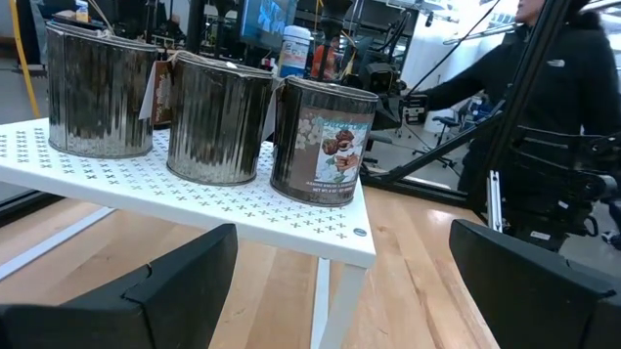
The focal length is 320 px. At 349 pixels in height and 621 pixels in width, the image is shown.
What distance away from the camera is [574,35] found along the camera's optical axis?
726 mm

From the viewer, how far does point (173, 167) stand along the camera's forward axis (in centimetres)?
24.8

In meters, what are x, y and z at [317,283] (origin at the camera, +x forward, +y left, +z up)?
(0.371, -0.008, -0.129)

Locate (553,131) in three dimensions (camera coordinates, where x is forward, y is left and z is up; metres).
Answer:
(0.749, -0.582, 0.103)

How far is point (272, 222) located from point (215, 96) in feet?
0.318

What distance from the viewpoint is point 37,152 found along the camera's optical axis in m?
0.226

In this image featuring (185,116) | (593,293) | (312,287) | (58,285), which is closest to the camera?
(593,293)

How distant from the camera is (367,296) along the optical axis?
0.370 meters

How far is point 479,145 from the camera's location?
75.1cm

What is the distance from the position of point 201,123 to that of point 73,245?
23.9 cm

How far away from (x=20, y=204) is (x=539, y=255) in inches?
19.52

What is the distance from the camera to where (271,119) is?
27.4cm

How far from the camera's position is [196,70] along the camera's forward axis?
219 millimetres

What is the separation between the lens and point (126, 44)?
0.228 m

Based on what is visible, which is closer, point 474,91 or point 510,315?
point 510,315

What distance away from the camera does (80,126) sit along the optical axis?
0.764 ft

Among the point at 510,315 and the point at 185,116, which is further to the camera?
the point at 185,116

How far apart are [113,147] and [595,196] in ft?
3.106

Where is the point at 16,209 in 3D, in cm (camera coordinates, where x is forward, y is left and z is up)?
(36.5, 34.1, -4.1)

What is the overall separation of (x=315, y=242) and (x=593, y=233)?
0.910 metres

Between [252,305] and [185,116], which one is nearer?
[185,116]

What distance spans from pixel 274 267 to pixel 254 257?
0.095 ft

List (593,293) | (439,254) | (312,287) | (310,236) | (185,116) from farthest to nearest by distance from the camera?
(439,254), (312,287), (185,116), (310,236), (593,293)
